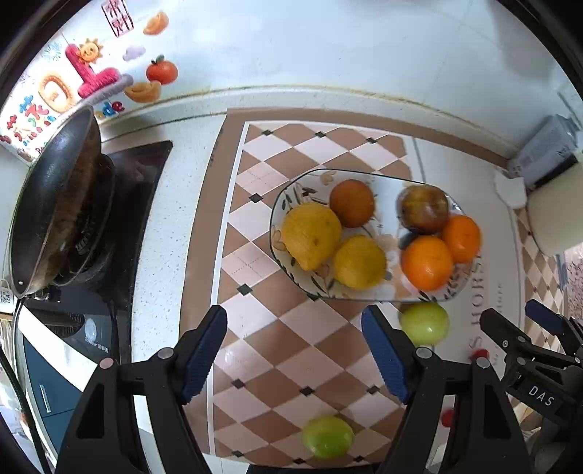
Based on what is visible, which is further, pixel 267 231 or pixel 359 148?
pixel 359 148

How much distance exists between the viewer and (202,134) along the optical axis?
32.2 cm

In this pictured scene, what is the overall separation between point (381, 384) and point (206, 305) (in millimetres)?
241

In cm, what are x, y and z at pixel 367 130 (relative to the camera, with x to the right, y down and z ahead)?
(12.3, -19.2, 31.6)

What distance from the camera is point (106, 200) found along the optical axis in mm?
231

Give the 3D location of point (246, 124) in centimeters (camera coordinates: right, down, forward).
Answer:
(-7.8, -20.5, 32.4)

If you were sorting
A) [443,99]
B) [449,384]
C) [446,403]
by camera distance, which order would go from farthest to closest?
[443,99] → [446,403] → [449,384]

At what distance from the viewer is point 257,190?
0.291 metres

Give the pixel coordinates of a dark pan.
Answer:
(55,204)

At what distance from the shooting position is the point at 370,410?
215 mm

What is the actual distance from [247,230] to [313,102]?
9.48 inches

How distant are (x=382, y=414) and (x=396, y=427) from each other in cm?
3.7

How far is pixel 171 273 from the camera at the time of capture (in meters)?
0.265

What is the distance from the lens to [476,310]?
240mm

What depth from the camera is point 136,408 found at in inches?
8.35

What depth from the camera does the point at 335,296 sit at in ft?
0.747

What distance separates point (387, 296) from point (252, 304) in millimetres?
156

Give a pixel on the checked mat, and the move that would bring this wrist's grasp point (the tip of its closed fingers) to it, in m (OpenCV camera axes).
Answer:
(291,349), offset (-0.001, 0.083, 0.109)

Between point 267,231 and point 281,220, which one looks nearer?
point 281,220
